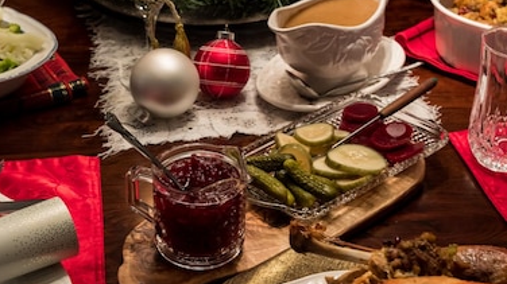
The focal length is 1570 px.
3D dist the white lace table runner at (x=204, y=111) to the clear glass serving dish at (x=335, y=115) ... 0.14 meters
